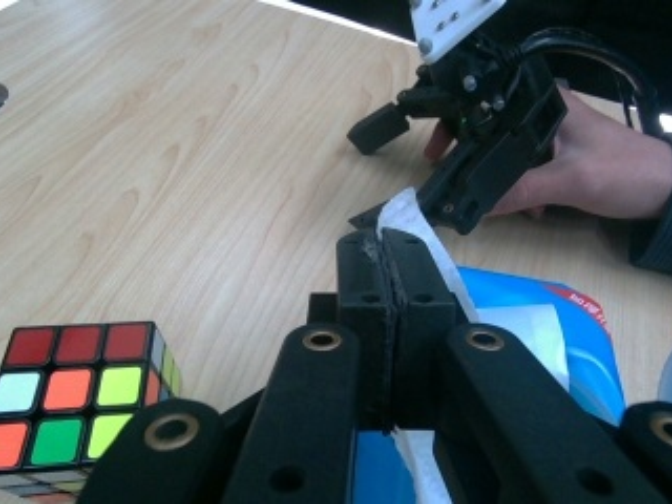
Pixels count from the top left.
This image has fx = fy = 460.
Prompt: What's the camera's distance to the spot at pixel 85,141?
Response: 32.6 centimetres

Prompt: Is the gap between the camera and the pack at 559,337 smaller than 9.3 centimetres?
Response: no

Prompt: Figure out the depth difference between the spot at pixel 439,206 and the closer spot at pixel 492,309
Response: 6.9 centimetres

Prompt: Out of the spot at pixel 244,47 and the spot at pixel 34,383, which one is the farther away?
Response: the spot at pixel 244,47

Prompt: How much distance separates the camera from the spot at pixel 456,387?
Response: 6.9 centimetres

